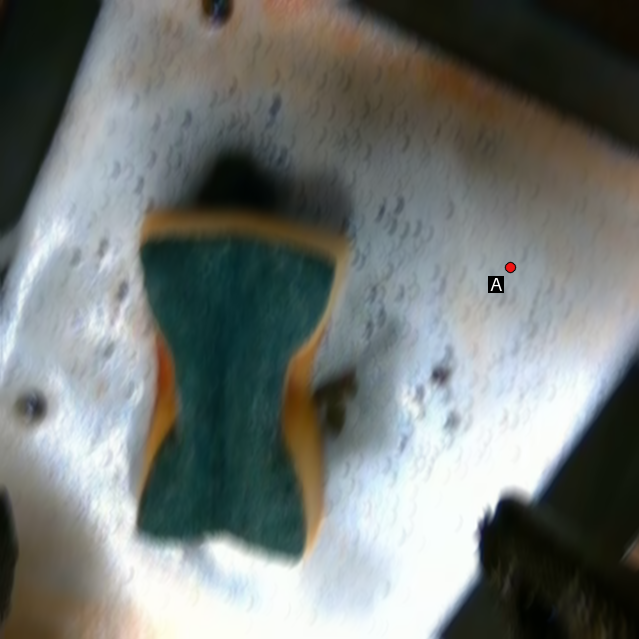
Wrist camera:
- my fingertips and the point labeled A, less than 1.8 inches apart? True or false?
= False
